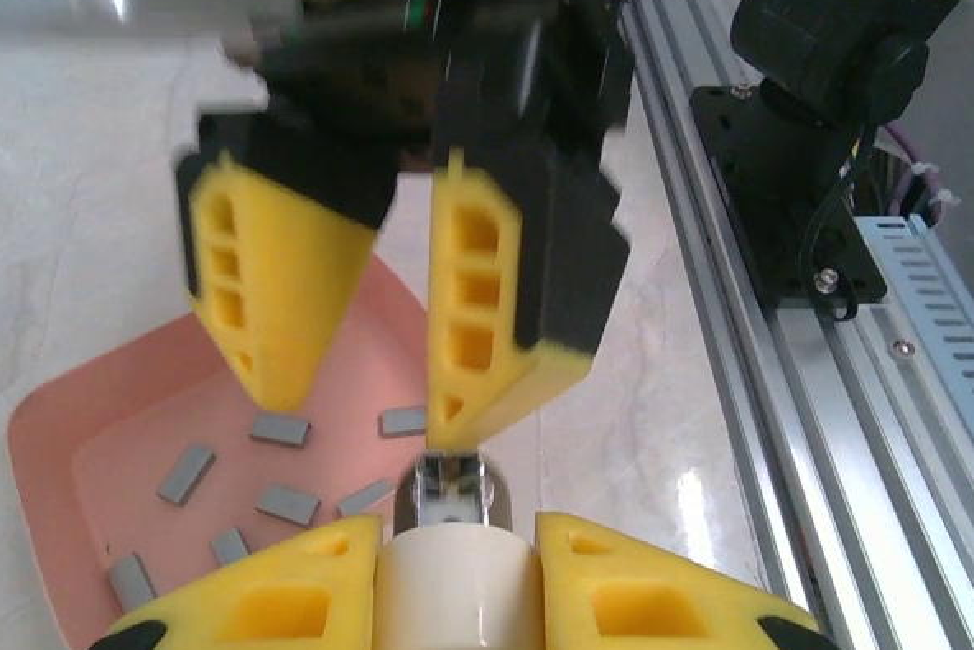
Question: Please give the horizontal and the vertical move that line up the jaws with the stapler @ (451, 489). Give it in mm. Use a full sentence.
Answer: The in-plane displacement between the gripper axis and the stapler @ (451, 489) amounts to 1 mm left and 9 mm up.

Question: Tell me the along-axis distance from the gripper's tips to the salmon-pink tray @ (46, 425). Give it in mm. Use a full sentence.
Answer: The remaining forward travel before the fingers are even with the salmon-pink tray @ (46, 425) is 167 mm.

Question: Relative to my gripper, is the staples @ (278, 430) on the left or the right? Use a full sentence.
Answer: From the hand's current position, the staples @ (278, 430) are to the left.

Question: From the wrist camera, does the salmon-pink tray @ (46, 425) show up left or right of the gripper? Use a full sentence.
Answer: Horizontally, the salmon-pink tray @ (46, 425) is offset from the gripper to the left.

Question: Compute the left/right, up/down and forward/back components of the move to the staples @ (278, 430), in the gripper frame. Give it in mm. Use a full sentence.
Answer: In the end effector's own frame, reaching the staples @ (278, 430) takes a move of 84 mm left, 116 mm down and 183 mm forward.

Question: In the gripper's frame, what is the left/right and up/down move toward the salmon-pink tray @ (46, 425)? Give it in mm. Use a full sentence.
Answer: The in-plane displacement from the gripper axis to the salmon-pink tray @ (46, 425) amounts to 183 mm left and 101 mm down.

